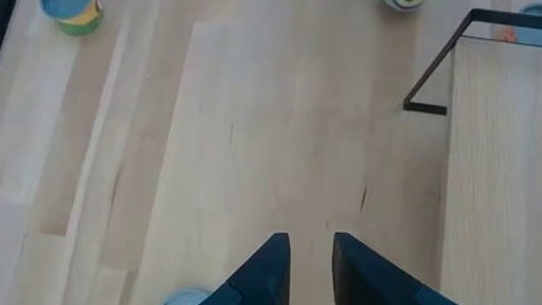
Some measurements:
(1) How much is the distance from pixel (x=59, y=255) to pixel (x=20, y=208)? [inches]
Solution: 3.0
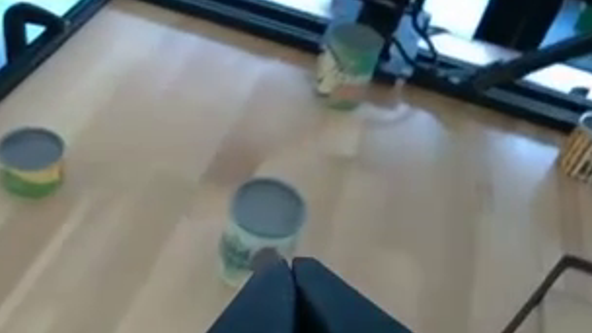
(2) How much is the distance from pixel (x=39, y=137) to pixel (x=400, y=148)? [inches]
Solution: 16.1
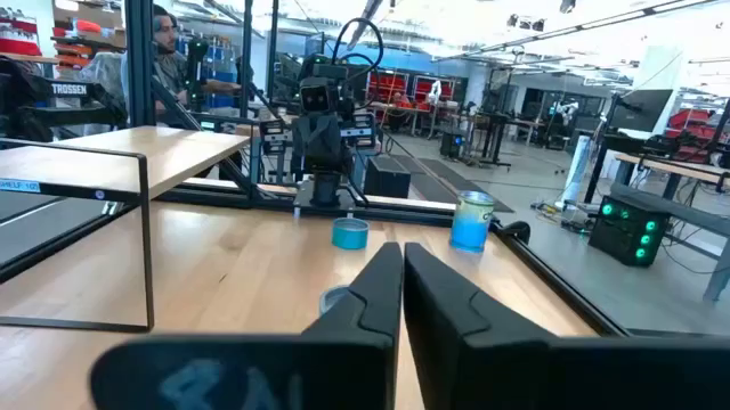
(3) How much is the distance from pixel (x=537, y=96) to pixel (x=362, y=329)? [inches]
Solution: 222.5
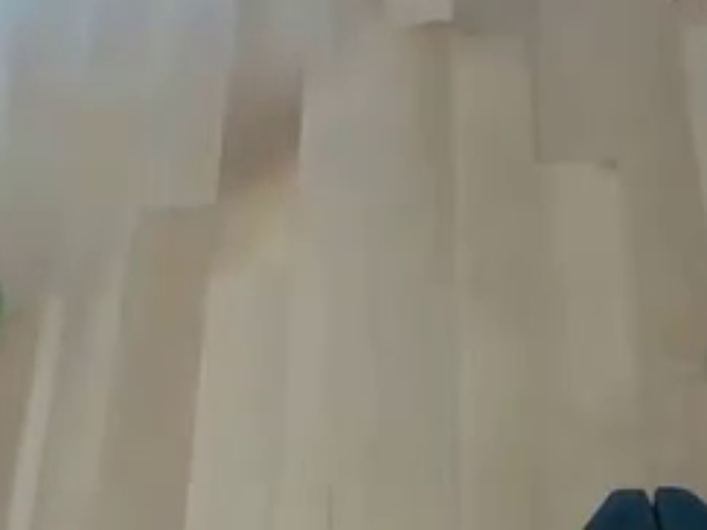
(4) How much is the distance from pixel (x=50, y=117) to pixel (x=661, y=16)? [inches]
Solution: 15.3
